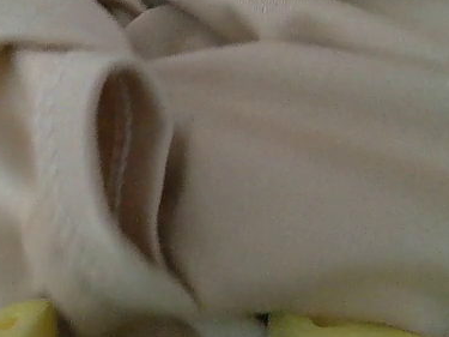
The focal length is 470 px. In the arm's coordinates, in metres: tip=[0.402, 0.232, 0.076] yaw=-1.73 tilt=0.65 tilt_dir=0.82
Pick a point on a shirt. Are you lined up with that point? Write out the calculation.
Shirt: at (311, 136)
Spot straight below the gripper: (162, 319)
Offset right in the image ≈ 0.026 m
Offset up in the image ≈ 0.038 m
Image right, in the arm's axes = (cos(yaw), sin(yaw)) = (cos(-1.73), sin(-1.73)) = (-0.159, -0.987)
Image up, in the arm's axes = (-sin(yaw), cos(yaw)) = (0.987, -0.159)
Move = offset right * image right + offset up * image up = 0.026 * (-0.159, -0.987) + 0.038 * (0.987, -0.159) = (0.033, -0.032) m
New position = tip + move = (0.402, 0.232) + (0.033, -0.032) = (0.435, 0.200) m
Distance to move = sqrt(0.033^2 + (-0.032)^2) = 0.046 m
Lined up (within 0.02 m)? 0.046 >= 0.02, so no
